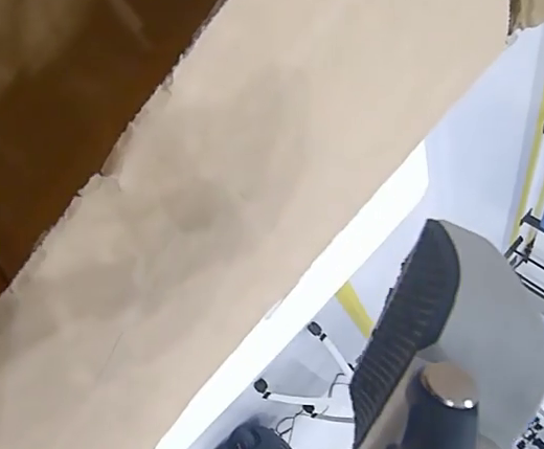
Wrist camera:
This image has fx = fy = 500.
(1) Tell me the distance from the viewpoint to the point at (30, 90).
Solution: about 248 millimetres
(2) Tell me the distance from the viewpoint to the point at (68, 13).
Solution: about 238 millimetres
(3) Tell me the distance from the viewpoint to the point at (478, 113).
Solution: about 2548 millimetres
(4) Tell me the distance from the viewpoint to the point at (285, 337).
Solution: about 714 millimetres
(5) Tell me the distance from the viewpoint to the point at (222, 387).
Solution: about 667 millimetres
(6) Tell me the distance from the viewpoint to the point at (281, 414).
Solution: about 2890 millimetres
